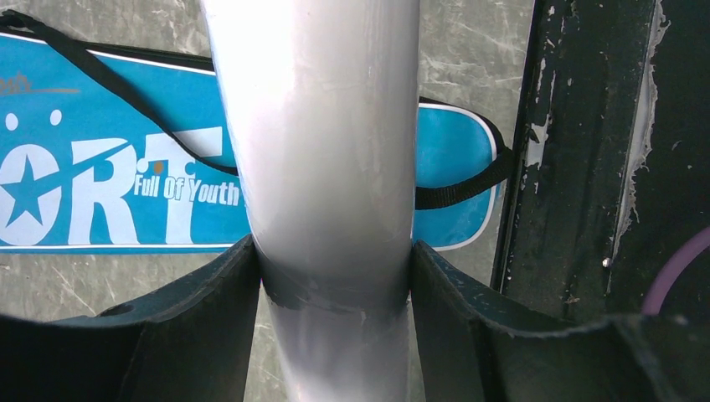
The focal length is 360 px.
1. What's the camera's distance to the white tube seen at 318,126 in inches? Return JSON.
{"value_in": 4}
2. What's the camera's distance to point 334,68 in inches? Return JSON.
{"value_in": 3}
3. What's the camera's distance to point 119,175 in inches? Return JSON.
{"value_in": 13}
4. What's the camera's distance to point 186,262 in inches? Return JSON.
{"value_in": 13}
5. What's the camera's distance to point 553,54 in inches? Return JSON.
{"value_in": 10}
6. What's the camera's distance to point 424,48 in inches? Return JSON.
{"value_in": 11}
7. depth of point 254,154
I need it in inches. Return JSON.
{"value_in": 4}
